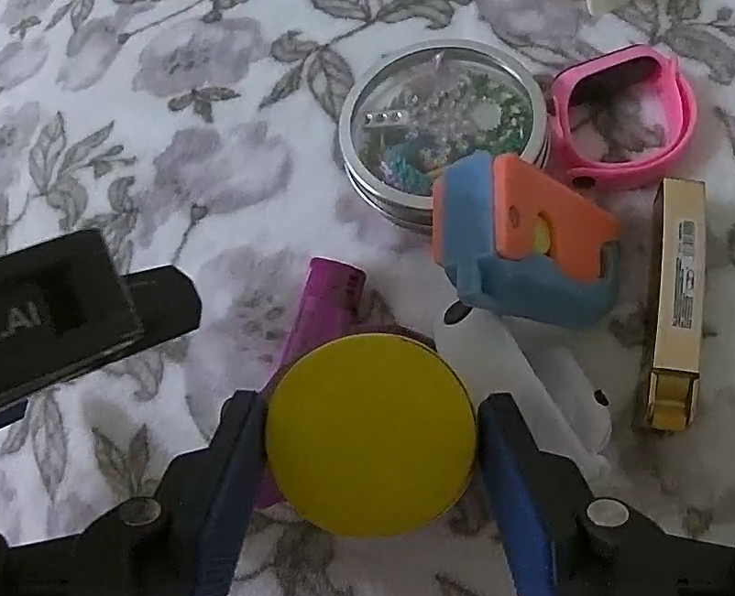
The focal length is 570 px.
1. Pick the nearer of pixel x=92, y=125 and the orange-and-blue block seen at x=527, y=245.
The orange-and-blue block seen at x=527, y=245.
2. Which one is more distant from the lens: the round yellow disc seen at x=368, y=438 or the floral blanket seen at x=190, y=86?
The floral blanket.
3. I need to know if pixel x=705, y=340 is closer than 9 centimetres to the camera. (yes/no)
No.
